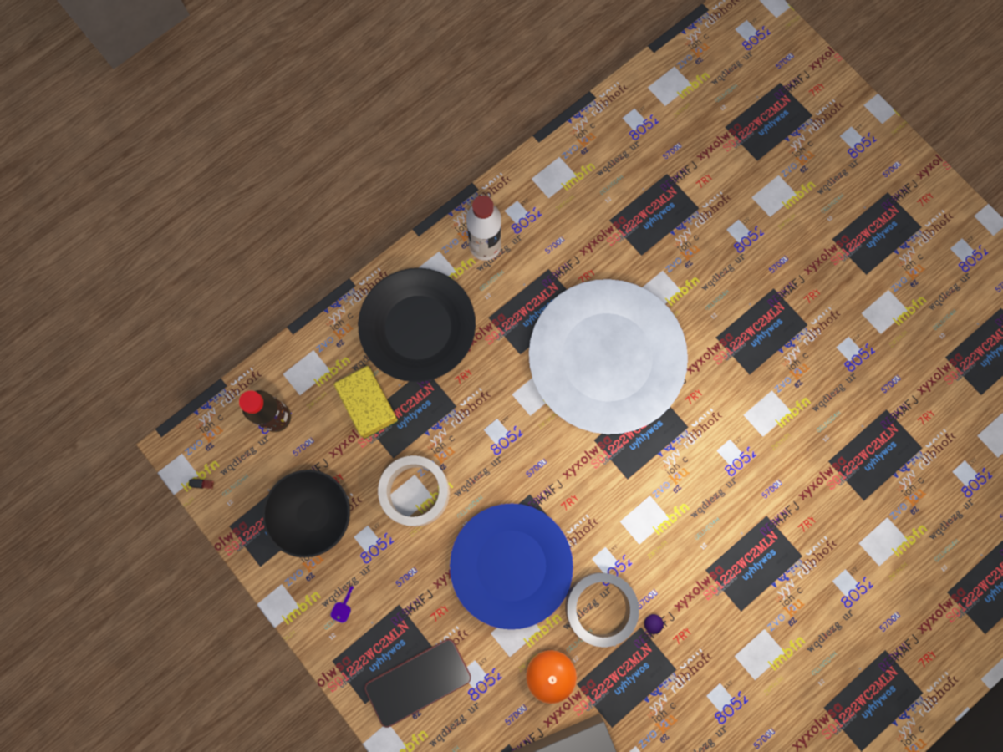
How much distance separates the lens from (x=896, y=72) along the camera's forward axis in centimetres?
223.7

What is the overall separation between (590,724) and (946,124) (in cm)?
177.7

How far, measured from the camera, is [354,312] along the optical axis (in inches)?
54.39

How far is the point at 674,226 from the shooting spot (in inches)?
55.46

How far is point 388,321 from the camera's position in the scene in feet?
4.509

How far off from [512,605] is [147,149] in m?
1.556

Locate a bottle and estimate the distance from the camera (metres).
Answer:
[265, 410], 1.234 metres

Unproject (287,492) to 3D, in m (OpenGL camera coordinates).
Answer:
(-0.315, -0.172, -1.307)

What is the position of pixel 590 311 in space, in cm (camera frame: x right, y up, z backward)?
(13.8, 10.0, -137.5)

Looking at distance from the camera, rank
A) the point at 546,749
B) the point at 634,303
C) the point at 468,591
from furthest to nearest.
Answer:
the point at 634,303 > the point at 468,591 > the point at 546,749

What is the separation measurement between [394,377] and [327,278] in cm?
86.7

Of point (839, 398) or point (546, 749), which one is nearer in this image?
point (546, 749)

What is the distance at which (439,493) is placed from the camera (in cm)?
127.8

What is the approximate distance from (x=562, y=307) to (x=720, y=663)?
22.50 inches

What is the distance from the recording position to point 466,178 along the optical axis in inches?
85.90

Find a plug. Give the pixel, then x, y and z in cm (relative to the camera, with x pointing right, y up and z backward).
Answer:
(201, 484), at (-44.5, -16.0, -131.6)

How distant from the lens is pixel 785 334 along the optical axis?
1.374 metres

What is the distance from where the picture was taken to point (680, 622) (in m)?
1.289
